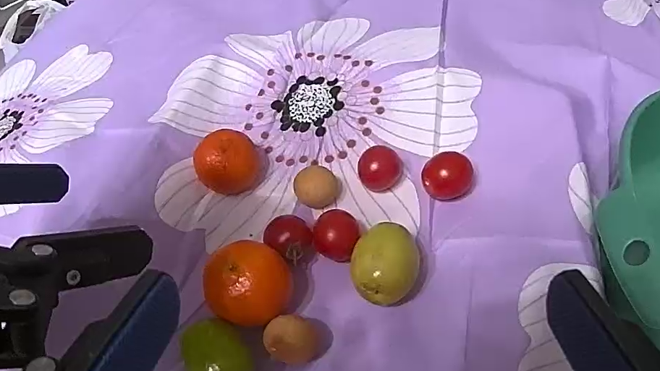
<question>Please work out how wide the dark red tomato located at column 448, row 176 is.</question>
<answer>roughly 0.031 m</answer>
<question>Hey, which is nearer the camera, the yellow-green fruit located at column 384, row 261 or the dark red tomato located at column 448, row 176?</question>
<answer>The yellow-green fruit, by the look of it.</answer>
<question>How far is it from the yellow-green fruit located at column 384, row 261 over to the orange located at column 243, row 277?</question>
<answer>approx 0.068 m</answer>
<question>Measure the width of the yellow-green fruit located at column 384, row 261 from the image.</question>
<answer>Somewhere near 0.039 m.</answer>
